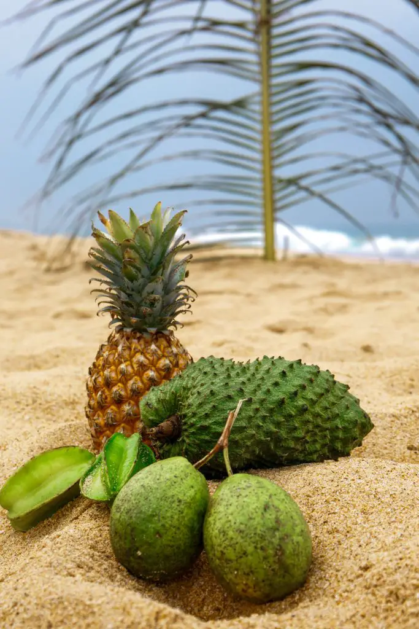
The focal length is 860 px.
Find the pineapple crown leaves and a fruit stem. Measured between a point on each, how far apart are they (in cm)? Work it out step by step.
Pineapple crown leaves: at (141, 269), depth ~ 77.8 cm
Fruit stem: at (224, 440), depth ~ 60.6 cm
Offset in the image plane ~ 14.7 cm
Depth offset = 77.8 - 60.6 = 17.2 cm
Distance = sqrt(offset in the image plane**2 + depth offset**2) = sqrt(14.7**2 + 17.2**2) = 22.6 cm
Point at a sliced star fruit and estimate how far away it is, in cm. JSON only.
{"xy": [115, 467], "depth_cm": 68.9}
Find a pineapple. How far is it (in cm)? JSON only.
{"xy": [136, 318], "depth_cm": 78.4}
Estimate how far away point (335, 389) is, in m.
0.745
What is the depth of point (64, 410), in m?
0.922
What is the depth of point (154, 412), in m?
0.722
